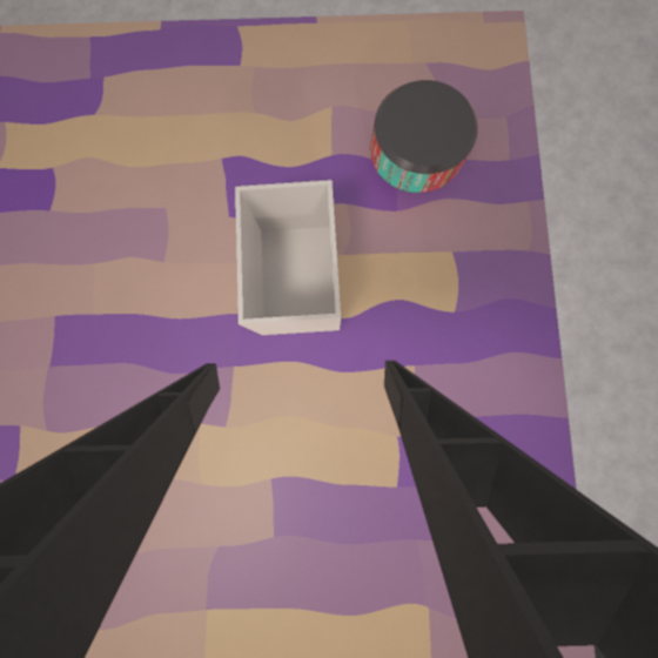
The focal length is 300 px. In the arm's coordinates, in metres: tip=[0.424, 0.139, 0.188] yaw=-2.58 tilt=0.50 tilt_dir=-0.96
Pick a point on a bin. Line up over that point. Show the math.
Bin: pixel (287, 257)
Where the gripper would land: (318, 370)
Gap right in the picture ~ -0.026 m
Gap up in the picture ~ 0.099 m
Picture right, in the arm's axes = (cos(yaw), sin(yaw)) = (cos(-2.58), sin(-2.58)) = (-0.846, -0.533)
Picture up, in the arm's axes = (-sin(yaw), cos(yaw)) = (0.533, -0.846)
Move = gap right * picture right + gap up * picture up = -0.026 * (-0.846, -0.533) + 0.099 * (0.533, -0.846) = (0.075, -0.070) m
Goal = tip + move = (0.424, 0.139) + (0.075, -0.070) = (0.499, 0.069) m
Length of the move = sqrt(0.075**2 + (-0.070)**2) = 0.103 m
Lined up to begin with (within 0.02 m)? 0.103 >= 0.02, so no
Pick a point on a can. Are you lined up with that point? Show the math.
Can: pixel (422, 135)
Where the gripper would land: (318, 370)
Gap right in the picture ~ 0.088 m
Gap up in the picture ~ 0.187 m
Picture right, in the arm's axes = (cos(yaw), sin(yaw)) = (cos(-2.58), sin(-2.58)) = (-0.846, -0.533)
Picture up, in the arm's axes = (-sin(yaw), cos(yaw)) = (0.533, -0.846)
Move = gap right * picture right + gap up * picture up = 0.088 * (-0.846, -0.533) + 0.187 * (0.533, -0.846) = (0.025, -0.205) m
Goal = tip + move = (0.424, 0.139) + (0.025, -0.205) = (0.449, -0.066) m
Length of the move = sqrt(0.025**2 + (-0.205)**2) = 0.207 m
Lined up (within 0.02 m)? 0.207 >= 0.02, so no
